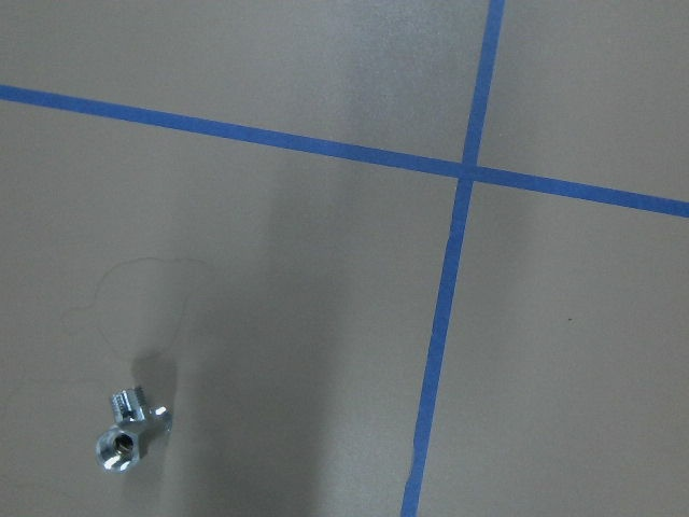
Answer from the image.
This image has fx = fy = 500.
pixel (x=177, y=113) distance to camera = 33.6cm
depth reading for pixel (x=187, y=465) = 32.6cm
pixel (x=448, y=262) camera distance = 32.8cm
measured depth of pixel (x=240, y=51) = 33.7cm
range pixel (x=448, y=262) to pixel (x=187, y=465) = 21.8cm
